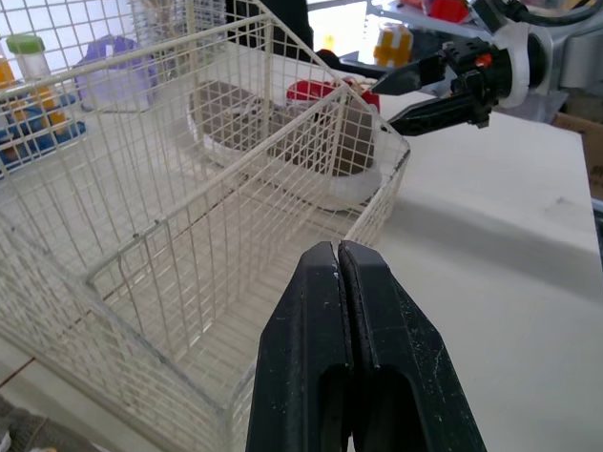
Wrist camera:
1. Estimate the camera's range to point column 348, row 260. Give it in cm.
8.0 cm
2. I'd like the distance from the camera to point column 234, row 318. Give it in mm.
300 mm
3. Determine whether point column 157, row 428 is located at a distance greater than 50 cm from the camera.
No
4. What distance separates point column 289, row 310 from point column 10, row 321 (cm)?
28.0 cm
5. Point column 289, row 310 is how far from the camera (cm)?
7.0 cm
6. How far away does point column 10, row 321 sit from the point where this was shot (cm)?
26.0 cm
